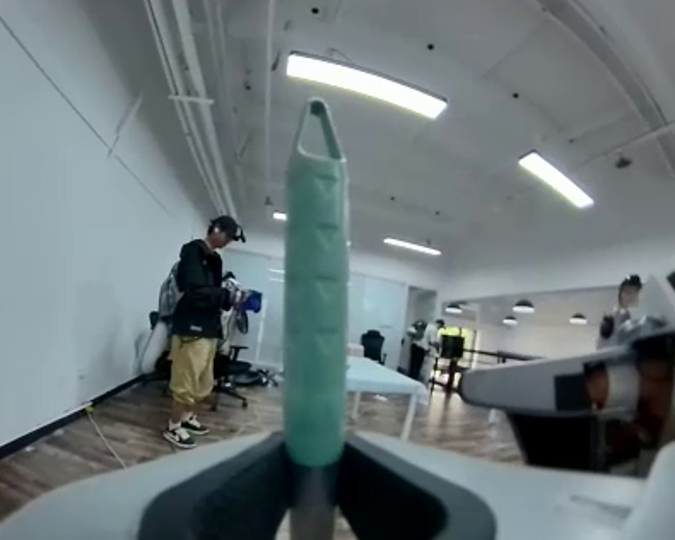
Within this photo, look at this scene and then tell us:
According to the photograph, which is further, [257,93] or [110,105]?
[257,93]

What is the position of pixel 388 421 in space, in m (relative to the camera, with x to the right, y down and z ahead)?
(0.659, 1.791, 2.764)

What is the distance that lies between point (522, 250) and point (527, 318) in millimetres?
1681

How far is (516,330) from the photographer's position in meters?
4.90

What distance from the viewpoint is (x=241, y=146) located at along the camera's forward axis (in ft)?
11.27

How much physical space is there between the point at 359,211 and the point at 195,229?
314.3 cm

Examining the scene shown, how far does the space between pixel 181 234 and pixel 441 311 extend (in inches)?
209.23

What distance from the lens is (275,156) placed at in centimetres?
390.9

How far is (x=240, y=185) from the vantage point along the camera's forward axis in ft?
13.28

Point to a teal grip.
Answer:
(315, 301)

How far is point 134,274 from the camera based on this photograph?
2.11 m

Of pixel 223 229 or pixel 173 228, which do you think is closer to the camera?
pixel 223 229

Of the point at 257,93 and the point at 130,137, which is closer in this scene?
the point at 130,137

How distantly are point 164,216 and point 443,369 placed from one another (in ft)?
17.48

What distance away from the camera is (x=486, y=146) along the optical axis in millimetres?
3056

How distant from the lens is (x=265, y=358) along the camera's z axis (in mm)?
4692

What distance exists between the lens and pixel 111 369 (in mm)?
1741

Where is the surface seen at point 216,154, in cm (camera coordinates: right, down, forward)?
(-124.5, -126.3, 248.3)
